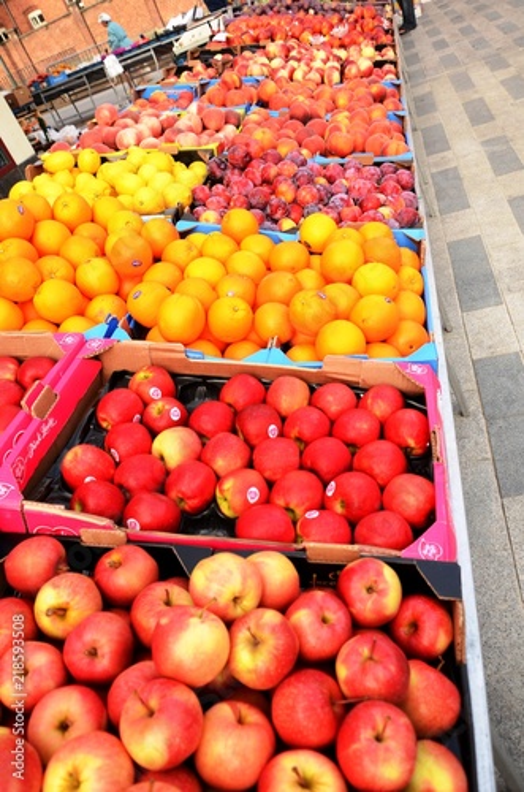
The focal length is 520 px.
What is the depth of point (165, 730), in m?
0.940
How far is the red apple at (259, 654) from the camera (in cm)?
107.2
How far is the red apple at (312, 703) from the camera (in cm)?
102.1
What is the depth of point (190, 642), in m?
1.031
